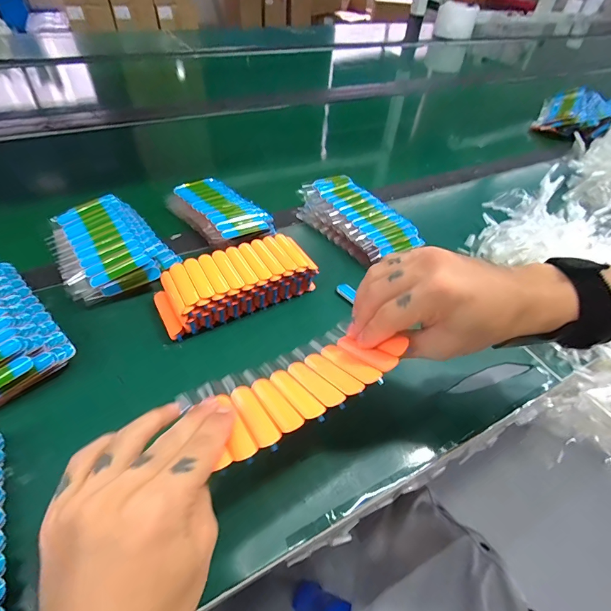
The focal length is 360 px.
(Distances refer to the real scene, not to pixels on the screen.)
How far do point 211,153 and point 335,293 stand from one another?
6.064 feet

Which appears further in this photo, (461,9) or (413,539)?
(461,9)

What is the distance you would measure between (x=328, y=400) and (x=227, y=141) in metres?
1.92

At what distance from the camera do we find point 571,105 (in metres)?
0.90

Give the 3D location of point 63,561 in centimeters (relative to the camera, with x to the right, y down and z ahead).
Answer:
(-10.4, 11.0, 15.3)

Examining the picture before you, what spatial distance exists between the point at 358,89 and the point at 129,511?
1337mm

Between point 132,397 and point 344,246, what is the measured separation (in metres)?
0.30

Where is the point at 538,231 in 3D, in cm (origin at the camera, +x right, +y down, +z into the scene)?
(27.5, -8.7, 42.2)

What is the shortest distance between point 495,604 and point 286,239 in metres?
0.48

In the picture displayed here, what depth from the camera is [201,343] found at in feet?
1.22

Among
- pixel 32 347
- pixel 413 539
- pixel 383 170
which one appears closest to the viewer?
pixel 32 347

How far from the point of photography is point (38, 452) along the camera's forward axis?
0.29 m

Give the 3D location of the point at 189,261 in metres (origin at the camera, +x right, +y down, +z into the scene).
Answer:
(-0.123, -0.046, 0.378)

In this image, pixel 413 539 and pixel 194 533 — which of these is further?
pixel 413 539

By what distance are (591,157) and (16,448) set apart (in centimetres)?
90.4

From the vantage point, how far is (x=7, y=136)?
684 mm

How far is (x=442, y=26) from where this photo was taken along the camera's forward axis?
1.73 m

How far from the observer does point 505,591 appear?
434mm

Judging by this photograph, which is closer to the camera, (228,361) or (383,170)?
(228,361)

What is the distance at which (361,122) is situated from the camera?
2.08 metres

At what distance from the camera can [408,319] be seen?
23.0 centimetres

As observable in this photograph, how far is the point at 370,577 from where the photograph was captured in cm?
50.6

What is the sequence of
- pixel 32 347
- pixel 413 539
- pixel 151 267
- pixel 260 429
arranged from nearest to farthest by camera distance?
pixel 260 429
pixel 32 347
pixel 151 267
pixel 413 539
